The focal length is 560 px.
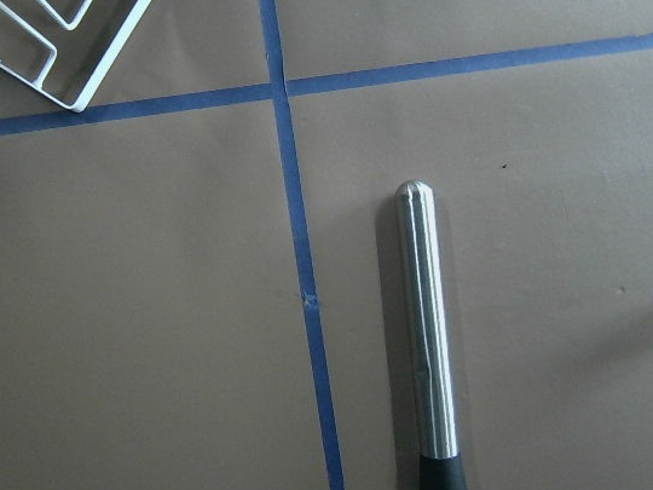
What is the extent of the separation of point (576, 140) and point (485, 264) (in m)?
0.10

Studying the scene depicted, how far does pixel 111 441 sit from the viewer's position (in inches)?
13.82

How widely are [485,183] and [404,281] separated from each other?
3.23 inches

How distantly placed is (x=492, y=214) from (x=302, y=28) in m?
0.17

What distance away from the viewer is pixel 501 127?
1.193 feet

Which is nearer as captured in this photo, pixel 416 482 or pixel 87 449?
pixel 87 449

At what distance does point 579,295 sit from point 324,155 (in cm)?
19.2

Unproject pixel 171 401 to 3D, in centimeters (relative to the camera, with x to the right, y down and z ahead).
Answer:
(-9.9, 9.9, 35.4)

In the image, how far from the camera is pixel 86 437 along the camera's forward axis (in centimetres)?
34.9

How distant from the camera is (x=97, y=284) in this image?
0.34m

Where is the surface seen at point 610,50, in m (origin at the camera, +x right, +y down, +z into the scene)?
(0.182, -0.125, 0.367)

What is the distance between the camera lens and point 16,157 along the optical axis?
1.100 feet

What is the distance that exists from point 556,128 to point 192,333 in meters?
0.27

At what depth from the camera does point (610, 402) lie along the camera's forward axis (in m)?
0.38

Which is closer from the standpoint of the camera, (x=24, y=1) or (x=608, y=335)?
(x=24, y=1)

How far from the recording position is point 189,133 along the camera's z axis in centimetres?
34.5

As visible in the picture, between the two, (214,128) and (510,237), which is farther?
(510,237)

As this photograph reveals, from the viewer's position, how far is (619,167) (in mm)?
373

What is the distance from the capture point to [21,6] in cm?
33.0

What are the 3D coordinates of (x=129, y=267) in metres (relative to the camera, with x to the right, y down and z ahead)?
(-0.122, 0.014, 0.346)

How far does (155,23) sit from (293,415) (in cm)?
25.9
